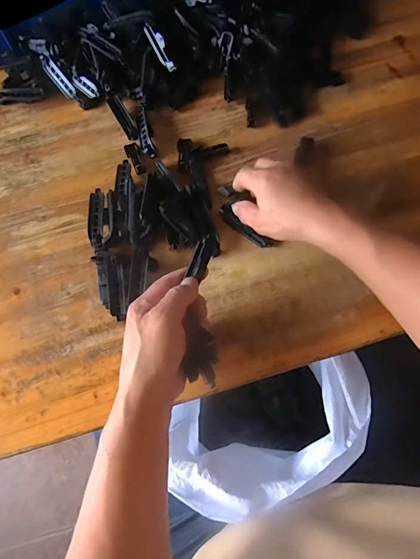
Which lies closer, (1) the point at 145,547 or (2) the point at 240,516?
(1) the point at 145,547

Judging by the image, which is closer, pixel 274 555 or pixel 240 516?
pixel 274 555

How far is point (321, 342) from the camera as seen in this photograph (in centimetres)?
40.6

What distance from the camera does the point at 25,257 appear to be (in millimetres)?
463

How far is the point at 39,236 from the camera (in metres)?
0.47

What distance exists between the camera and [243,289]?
1.434 feet

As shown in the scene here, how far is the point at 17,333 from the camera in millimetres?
427

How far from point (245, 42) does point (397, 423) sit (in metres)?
0.53

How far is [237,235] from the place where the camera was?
0.46 m

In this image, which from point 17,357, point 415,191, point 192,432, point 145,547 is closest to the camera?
point 145,547

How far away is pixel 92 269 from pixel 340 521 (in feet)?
1.18

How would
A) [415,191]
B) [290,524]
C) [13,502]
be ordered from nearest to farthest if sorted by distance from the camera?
[290,524] → [415,191] → [13,502]

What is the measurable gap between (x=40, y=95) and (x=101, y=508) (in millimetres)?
534

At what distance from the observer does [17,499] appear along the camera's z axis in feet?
3.62

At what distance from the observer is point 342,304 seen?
0.42 metres

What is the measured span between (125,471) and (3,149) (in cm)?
45.6

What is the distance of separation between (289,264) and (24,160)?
1.253 feet

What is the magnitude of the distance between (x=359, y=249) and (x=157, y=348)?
200 millimetres

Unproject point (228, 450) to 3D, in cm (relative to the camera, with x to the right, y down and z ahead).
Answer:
(2.5, 22.9, 50.5)

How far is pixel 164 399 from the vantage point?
328mm

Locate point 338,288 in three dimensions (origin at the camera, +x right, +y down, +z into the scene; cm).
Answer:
(14.6, 1.1, 43.1)

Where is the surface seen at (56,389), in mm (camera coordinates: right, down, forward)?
(-162, 117, 401)

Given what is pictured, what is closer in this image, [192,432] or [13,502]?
[192,432]
